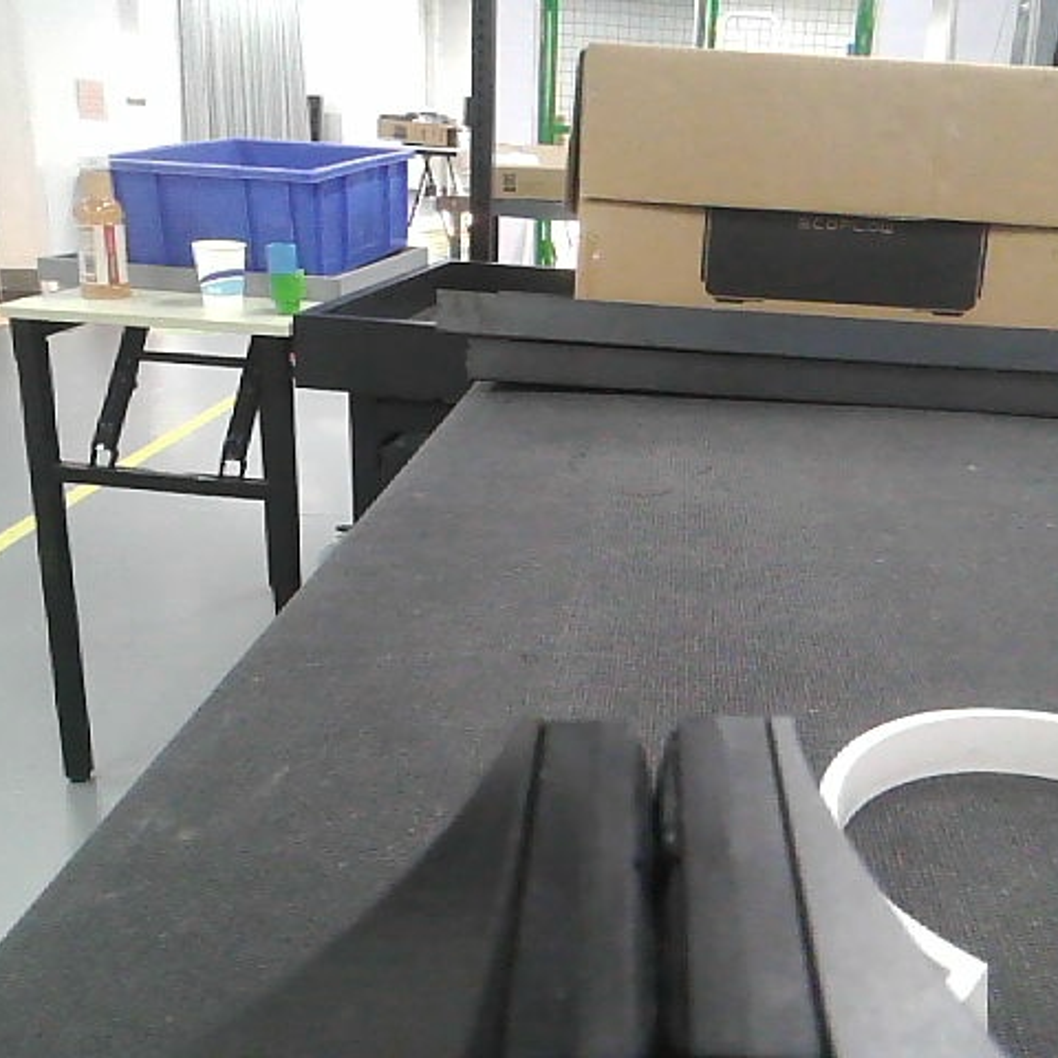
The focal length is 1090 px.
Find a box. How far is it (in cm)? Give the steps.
Location: (836, 177)
Edges: (842, 313), (856, 57)
Apparent size = √((856 − 842)² + (313 − 57)²) = 256 px
Real size ≈ 21.2 cm
Depth = focal length × real size / apparent size = 1090 × 21.2 / 256 = 90.3 cm
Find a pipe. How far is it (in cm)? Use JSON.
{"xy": [1012, 741], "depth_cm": 42.4}
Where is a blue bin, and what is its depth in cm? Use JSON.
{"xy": [263, 199], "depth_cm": 150.8}
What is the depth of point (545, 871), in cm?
8.5
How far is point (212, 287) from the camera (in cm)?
144.3
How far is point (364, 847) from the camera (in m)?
0.37
